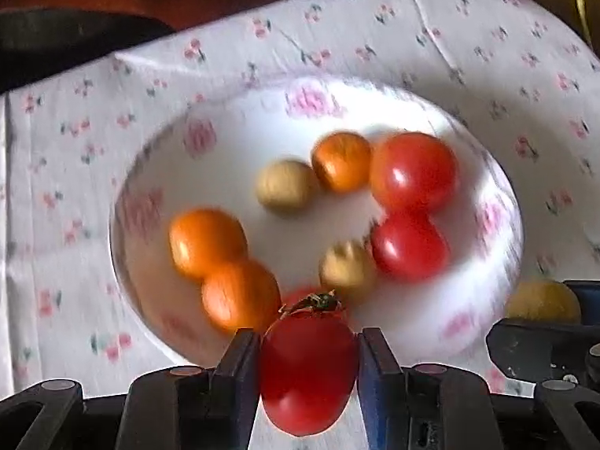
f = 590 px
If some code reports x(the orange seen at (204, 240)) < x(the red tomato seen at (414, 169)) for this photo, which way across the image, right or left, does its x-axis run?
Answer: right
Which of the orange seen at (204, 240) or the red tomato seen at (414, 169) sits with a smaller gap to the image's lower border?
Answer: the orange
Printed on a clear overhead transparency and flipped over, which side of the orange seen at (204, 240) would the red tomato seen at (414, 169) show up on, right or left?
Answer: left
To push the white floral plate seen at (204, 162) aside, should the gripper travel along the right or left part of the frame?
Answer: left
